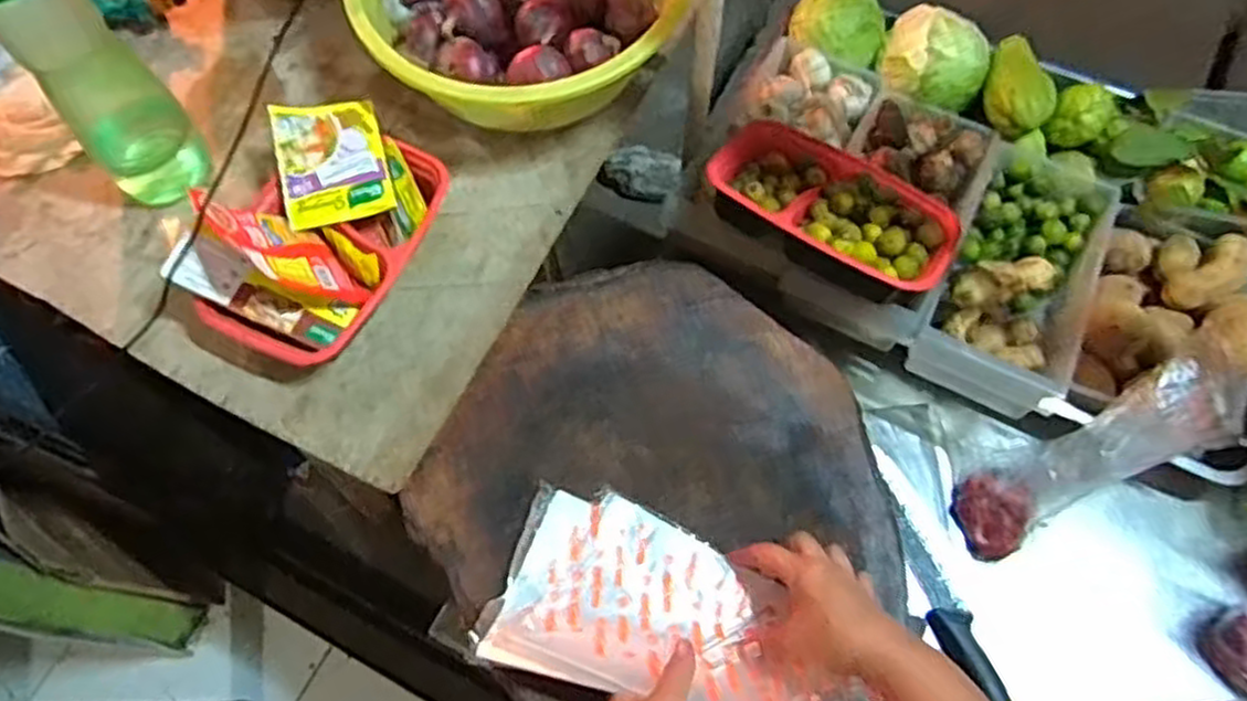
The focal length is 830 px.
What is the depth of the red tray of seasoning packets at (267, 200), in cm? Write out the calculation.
Edge pixels: (402, 140), (265, 357)
True size ~ 21.4 cm
Size in pixels = sqrt((402 - 265)**2 + (357 - 140)**2) = 257 px
Depth = focal length * true size / size in pixels = 830 * 21.4 / 257 = 69.1 cm
